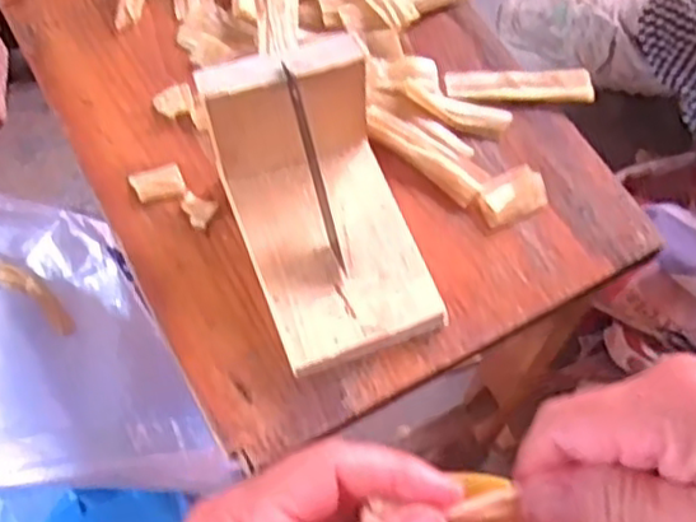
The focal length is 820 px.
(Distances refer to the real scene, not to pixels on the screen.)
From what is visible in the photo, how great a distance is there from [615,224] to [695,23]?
1.577 feet

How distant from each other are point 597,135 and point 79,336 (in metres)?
0.645

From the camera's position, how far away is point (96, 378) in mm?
485

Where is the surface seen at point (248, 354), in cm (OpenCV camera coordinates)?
(-4.6, 4.4, 38.0)

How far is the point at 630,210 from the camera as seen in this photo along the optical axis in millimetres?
413

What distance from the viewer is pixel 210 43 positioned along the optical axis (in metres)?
0.450

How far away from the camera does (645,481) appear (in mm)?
250

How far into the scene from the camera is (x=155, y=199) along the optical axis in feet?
1.363

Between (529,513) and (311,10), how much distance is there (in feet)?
1.026

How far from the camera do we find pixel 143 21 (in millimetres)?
469

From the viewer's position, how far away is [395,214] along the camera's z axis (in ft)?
1.307

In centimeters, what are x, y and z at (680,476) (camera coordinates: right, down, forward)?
(9.8, 6.3, 24.2)

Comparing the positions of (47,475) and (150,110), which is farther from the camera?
(150,110)

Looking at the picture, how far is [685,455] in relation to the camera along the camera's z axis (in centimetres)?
24.0

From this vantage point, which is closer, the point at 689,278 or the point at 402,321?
the point at 402,321

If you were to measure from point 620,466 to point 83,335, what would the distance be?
34.6 cm

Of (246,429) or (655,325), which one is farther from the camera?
(655,325)

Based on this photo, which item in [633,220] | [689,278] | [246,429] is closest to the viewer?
[246,429]

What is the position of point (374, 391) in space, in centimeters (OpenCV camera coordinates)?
(1.2, 6.0, 37.5)

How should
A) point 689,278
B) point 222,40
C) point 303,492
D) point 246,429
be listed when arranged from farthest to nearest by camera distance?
point 689,278
point 222,40
point 246,429
point 303,492

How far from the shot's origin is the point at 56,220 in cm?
50.6

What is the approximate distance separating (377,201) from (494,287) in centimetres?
7.1

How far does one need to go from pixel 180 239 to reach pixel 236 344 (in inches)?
2.53
